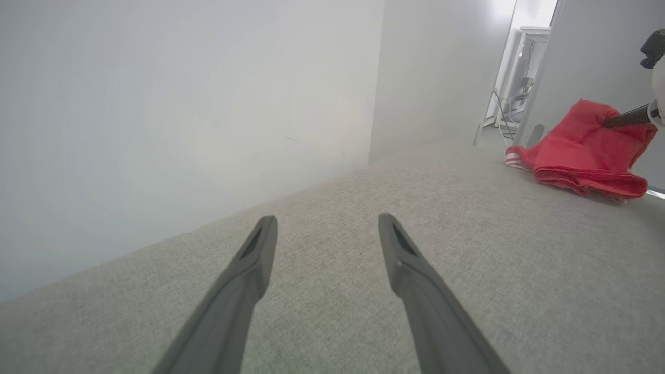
[request] Between the white wall at (182,104) and point (555,221), what's the distance?
[reply] 45.4 cm.
[request] depth from camera for point (592,265)
[reply] 19.3 cm.
[request] Any idea how far point (185,199) is from point (517,320)?
[reply] 41.1 cm.
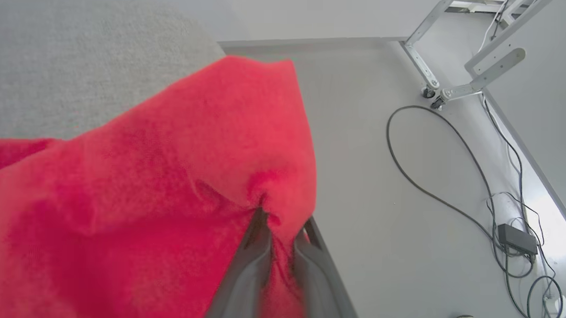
[request] Between point (165,13) and point (374,202), what's the distance?
[reply] 54.9 cm.
[request] depth from camera for the power adapter at (518,237)
[reply] 64.6 cm.
[request] Any idea how far point (135,25) is from the power adapter at (518,237)?
[reply] 91.6 cm.
